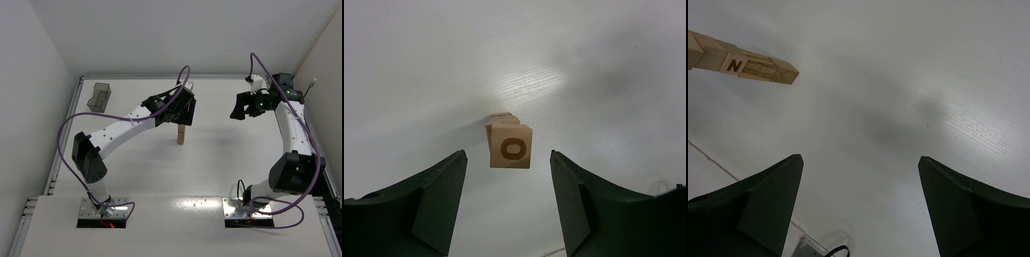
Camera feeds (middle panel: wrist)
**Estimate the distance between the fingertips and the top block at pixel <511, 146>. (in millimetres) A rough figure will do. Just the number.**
7

